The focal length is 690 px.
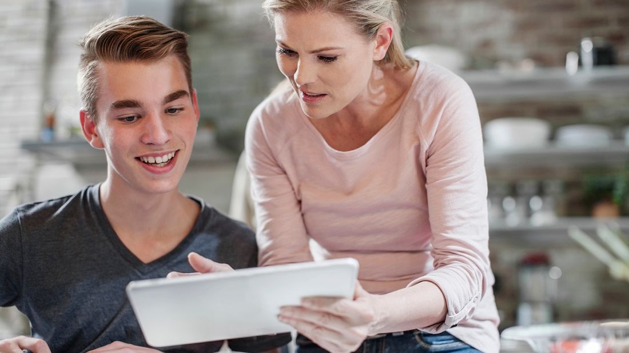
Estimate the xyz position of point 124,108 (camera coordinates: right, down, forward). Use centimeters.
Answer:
(-42, -15, 150)

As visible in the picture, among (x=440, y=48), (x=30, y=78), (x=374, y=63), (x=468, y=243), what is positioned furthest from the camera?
(x=30, y=78)

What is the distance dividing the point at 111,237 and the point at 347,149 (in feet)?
1.90

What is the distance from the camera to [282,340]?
1.63 m

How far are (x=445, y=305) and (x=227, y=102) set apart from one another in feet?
10.9

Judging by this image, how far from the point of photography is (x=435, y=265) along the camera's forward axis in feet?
4.54

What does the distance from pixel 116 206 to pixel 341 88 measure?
61 cm

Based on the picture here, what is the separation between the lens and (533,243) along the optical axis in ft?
12.9

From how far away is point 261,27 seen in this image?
4469 millimetres

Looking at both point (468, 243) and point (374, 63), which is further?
point (374, 63)

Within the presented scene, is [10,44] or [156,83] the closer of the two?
[156,83]

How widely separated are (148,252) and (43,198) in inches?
125

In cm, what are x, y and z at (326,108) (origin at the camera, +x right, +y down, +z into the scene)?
(3, -14, 141)

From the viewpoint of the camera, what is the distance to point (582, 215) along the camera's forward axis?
3895 millimetres

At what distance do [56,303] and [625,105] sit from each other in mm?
3483

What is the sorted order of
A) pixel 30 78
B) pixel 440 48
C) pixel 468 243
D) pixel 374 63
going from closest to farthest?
pixel 468 243 → pixel 374 63 → pixel 440 48 → pixel 30 78

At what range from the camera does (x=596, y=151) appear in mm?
3619

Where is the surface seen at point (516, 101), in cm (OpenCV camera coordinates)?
(119, -44, 406)

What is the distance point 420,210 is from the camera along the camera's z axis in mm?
1523

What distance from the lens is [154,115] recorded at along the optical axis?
1498 millimetres

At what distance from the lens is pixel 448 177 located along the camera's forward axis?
1.41 metres

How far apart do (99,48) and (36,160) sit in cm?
324

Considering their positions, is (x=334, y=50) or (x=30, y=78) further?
(x=30, y=78)
